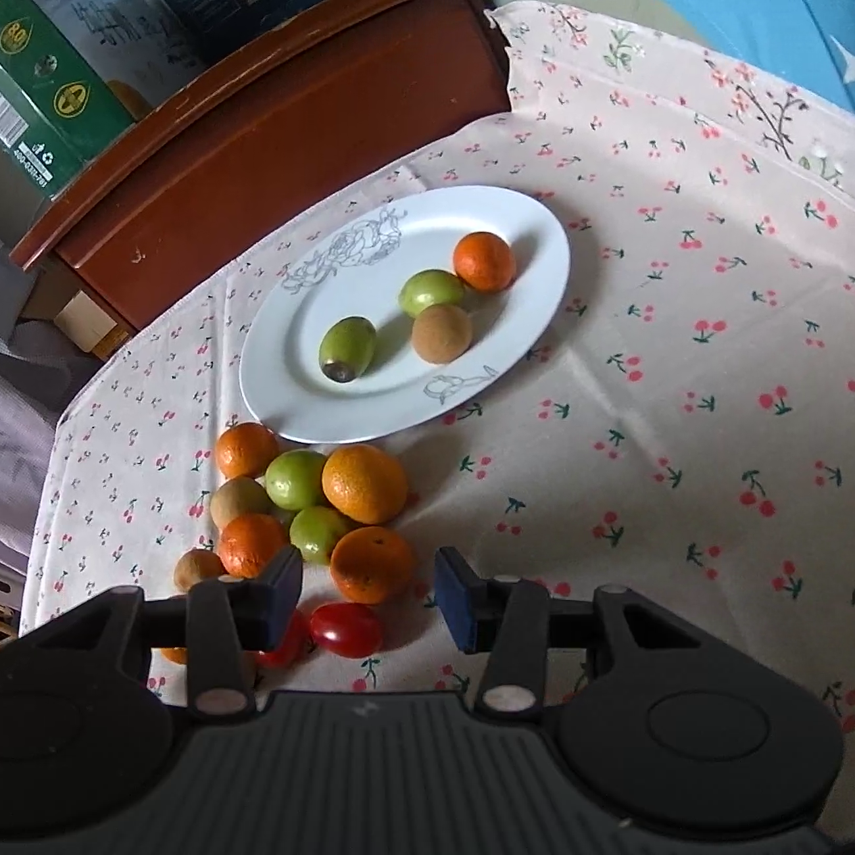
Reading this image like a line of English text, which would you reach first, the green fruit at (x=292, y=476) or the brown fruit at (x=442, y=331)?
The green fruit.
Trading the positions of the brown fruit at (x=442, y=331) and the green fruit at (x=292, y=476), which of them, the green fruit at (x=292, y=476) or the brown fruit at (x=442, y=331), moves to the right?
The green fruit.
